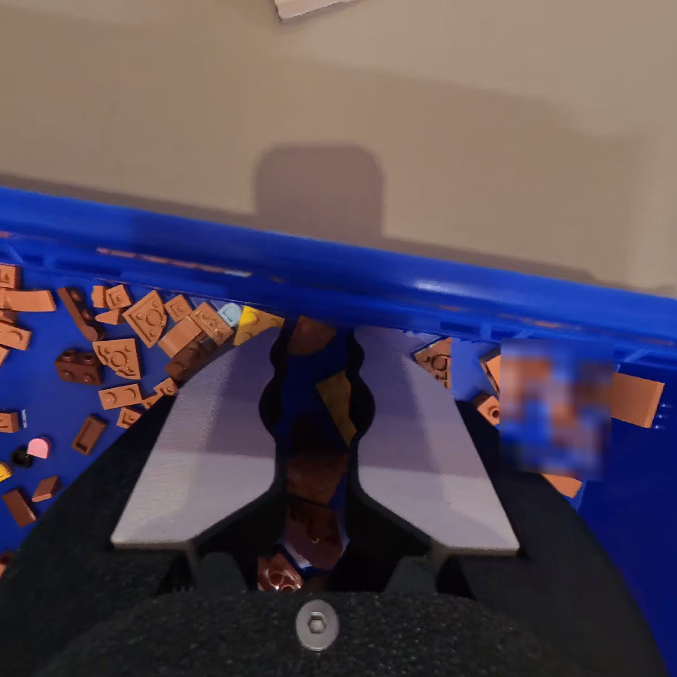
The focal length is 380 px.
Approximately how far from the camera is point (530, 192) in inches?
5.94

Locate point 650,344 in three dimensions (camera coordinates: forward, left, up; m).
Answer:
(0.070, -0.054, -0.001)

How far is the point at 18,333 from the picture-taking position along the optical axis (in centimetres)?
14.1

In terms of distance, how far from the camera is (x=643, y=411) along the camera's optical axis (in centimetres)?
13.5

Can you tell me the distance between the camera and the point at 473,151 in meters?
0.15

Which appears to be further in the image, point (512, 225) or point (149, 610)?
point (512, 225)

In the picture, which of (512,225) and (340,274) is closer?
(340,274)

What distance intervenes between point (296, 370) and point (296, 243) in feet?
0.34

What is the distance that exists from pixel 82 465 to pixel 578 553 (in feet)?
0.56

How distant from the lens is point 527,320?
63 mm

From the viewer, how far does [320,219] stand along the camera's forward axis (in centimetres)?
14.8

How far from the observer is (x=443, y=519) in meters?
0.07

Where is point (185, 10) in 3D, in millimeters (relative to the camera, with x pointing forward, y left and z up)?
(138, 54, 115)

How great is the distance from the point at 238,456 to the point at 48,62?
0.16 meters

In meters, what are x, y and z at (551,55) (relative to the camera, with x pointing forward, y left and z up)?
(0.146, -0.075, 0.100)

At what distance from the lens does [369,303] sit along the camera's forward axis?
0.232 feet

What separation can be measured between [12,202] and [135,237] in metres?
0.02

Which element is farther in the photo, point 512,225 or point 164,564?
point 512,225

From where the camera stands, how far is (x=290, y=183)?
0.15 meters

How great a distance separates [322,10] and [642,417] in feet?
0.59

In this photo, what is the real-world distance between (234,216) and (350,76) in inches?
2.56
